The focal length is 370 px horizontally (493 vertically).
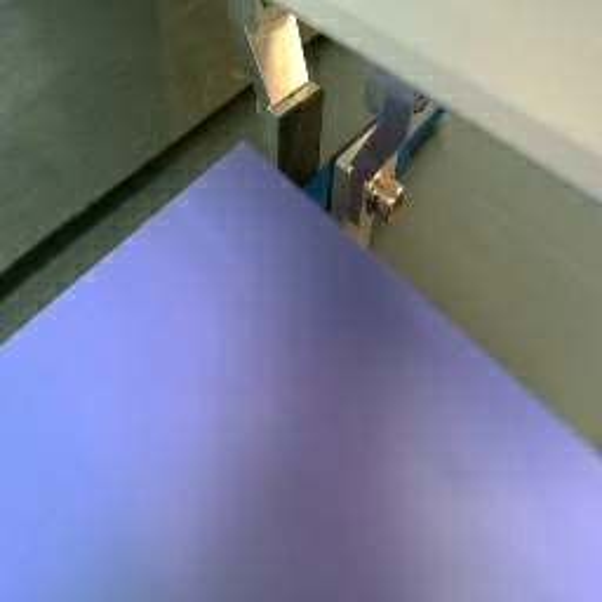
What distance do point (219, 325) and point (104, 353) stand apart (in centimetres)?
2.3

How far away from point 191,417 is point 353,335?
3.3 cm

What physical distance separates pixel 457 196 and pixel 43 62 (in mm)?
180

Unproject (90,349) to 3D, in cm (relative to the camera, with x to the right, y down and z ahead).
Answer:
(-4.1, 0.7, 7.4)

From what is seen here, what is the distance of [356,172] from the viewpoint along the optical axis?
11.4cm

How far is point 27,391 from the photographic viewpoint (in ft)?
0.231

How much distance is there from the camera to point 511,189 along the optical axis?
0.165 m

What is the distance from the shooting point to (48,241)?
0.535ft

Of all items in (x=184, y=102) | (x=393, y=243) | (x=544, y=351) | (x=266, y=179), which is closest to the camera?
(x=266, y=179)

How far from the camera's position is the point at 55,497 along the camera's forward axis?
0.062 metres

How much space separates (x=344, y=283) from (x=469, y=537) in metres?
0.041

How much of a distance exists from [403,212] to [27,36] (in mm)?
163

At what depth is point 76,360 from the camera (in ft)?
0.239

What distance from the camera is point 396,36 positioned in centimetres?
6.7

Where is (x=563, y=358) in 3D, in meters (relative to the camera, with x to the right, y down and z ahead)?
(0.095, 0.015, 0.128)

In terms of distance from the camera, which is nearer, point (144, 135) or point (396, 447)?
point (396, 447)

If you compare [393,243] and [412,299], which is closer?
[412,299]

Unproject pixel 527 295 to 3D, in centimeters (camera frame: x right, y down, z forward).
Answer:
(9.0, -0.2, 14.0)

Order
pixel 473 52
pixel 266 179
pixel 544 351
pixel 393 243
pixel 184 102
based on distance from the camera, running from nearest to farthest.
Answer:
pixel 473 52 → pixel 266 179 → pixel 544 351 → pixel 393 243 → pixel 184 102

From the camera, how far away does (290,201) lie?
3.52 inches

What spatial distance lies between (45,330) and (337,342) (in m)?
0.060

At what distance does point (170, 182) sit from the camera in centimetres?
17.6
